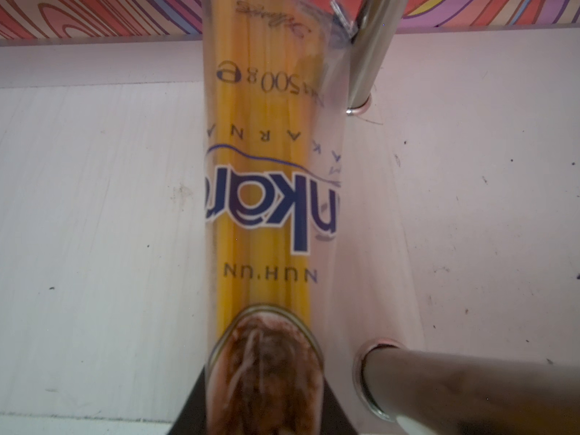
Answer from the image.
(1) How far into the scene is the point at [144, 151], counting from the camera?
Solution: 152 mm
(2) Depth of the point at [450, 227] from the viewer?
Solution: 221 mm
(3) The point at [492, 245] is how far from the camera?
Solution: 218 mm
